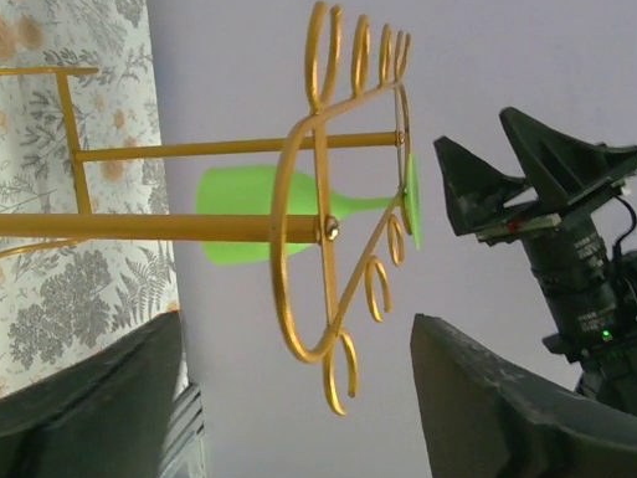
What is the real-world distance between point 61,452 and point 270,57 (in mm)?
647

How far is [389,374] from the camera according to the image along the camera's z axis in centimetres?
74.4

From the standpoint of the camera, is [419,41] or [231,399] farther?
[231,399]

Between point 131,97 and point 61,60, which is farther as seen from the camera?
point 131,97

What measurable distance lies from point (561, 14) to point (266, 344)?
55.5 centimetres

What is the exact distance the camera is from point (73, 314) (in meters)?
0.545

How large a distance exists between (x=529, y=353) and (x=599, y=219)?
0.190 metres

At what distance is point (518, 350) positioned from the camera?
2.254 feet

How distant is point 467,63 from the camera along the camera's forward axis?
0.618 meters

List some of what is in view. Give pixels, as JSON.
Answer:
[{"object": "rack", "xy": [27, 225]}]

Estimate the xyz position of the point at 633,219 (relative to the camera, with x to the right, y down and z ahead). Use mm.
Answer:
(337, -21, 574)

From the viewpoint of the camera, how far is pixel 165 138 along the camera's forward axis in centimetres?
72.6

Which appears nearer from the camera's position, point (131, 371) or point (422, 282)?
point (131, 371)

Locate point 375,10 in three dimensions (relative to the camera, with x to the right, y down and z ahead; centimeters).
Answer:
(6.6, -26.3, 62.6)

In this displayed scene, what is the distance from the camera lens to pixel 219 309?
77.5 centimetres

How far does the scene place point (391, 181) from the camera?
67.3 cm

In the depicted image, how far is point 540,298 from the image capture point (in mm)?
660

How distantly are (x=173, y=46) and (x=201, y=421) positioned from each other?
0.562 meters
